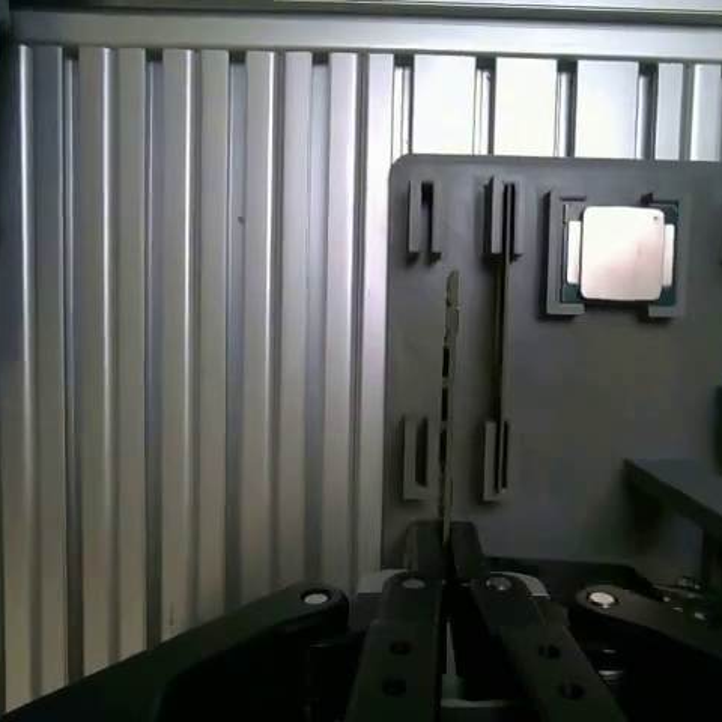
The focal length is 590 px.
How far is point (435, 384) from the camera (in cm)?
28.4
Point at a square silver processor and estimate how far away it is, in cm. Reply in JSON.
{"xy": [620, 244], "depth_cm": 26.8}
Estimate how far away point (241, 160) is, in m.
0.289
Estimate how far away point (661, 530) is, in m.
0.288
